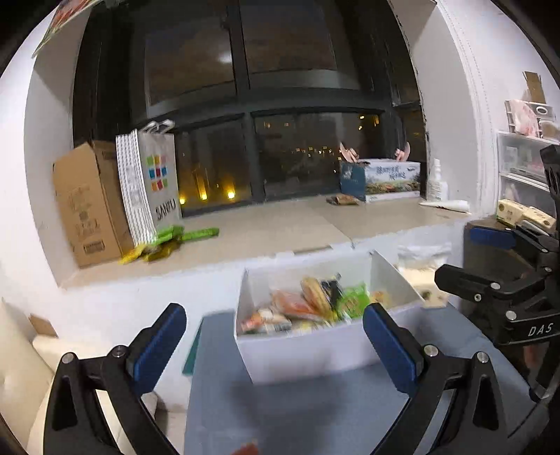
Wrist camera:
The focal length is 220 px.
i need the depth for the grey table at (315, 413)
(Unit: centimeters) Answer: 23.8
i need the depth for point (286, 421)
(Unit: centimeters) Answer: 23.0
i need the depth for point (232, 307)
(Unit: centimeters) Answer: 49.6
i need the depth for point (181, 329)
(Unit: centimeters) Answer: 10.2
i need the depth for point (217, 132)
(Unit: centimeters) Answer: 84.6
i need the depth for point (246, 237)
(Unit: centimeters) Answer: 58.8
